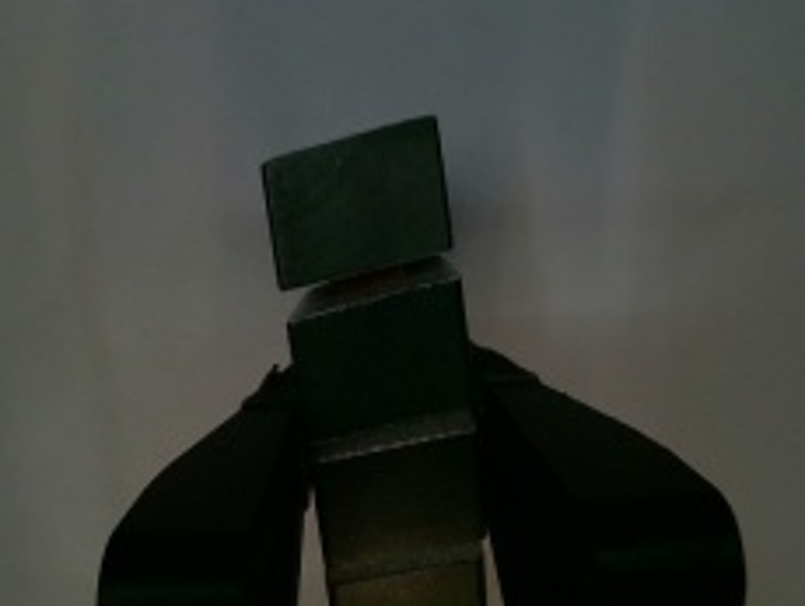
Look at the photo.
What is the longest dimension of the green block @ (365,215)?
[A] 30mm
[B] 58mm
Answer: A
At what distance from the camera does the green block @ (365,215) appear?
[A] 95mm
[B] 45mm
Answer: A
